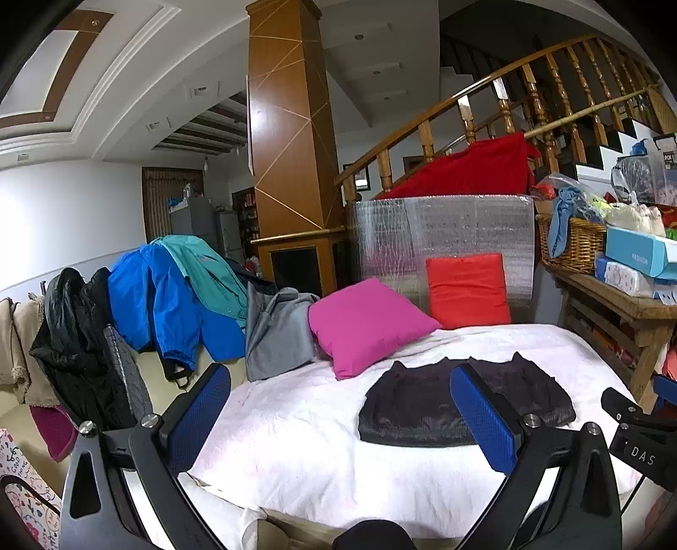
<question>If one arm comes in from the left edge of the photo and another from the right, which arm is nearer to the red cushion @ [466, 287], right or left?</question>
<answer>right</answer>
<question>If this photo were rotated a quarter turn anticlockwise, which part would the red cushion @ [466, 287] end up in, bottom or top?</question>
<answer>top</answer>
